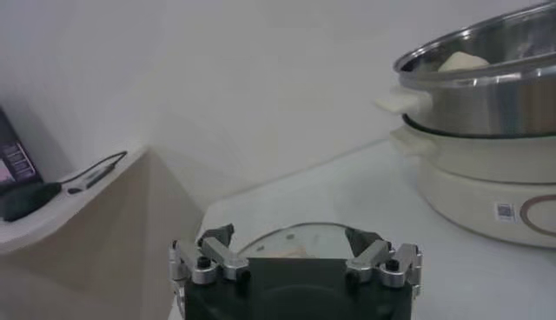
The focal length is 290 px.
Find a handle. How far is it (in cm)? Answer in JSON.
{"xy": [404, 100], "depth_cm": 34.0}
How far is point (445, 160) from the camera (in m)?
0.352
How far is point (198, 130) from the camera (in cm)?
68.5
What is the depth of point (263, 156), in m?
0.712
